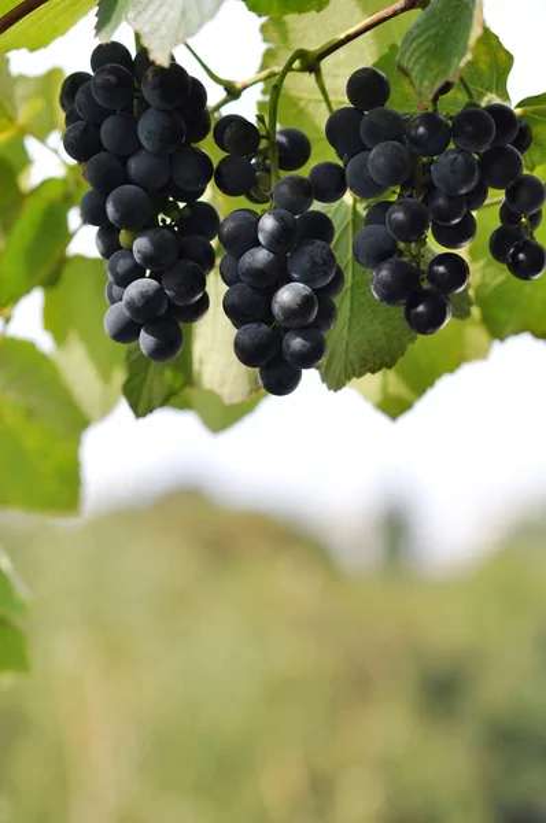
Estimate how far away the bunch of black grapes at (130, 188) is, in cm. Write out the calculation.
Edge pixels: (124, 46), (155, 361)
True span ≈ 12.5 cm
Span in the image = √((155 − 124)² + (361 − 46)²) = 317 px
Focal length ≈ 3050 px
Depth = focal length × true span / span in the image = 3050 × 12.5 / 317 = 120.3 cm
